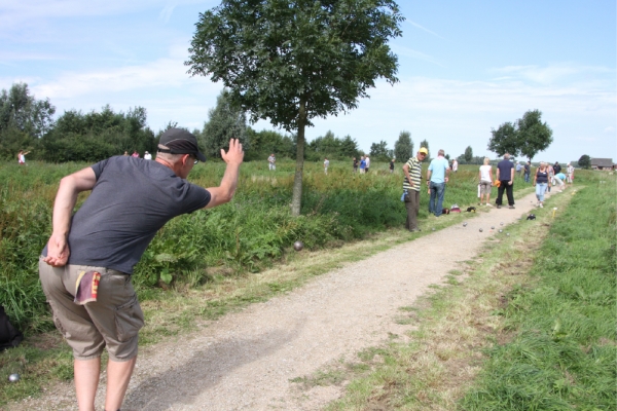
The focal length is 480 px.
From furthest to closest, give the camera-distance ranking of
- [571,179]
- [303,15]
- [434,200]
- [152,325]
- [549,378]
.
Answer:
[571,179] → [434,200] → [303,15] → [152,325] → [549,378]

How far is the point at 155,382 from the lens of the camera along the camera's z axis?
383 centimetres

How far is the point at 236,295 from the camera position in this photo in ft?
20.1

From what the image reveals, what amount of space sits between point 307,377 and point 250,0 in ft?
21.9

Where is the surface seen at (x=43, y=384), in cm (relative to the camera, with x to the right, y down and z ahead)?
(-204, 138, 368)

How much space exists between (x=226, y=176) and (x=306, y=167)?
103 feet

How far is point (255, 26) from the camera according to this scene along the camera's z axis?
8.06 m

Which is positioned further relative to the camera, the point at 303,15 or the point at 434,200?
the point at 434,200

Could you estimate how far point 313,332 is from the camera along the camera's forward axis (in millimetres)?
5020

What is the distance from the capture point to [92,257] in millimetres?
2760

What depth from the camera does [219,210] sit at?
29.2 feet

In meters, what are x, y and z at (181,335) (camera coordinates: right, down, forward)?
(-1.28, 1.31, 4.81)

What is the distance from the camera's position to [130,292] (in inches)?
117

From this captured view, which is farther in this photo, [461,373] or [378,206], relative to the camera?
[378,206]

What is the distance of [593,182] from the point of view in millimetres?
41938

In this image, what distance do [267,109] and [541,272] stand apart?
5286mm

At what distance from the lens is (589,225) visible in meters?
11.8

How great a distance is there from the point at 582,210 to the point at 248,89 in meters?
13.1

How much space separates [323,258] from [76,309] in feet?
19.1

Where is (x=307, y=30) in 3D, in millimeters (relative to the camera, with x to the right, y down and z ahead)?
(-8, -2793, 7598)

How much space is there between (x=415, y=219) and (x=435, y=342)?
747 cm

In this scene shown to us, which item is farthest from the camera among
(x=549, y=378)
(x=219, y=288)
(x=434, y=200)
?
(x=434, y=200)

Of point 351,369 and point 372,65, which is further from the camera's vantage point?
point 372,65
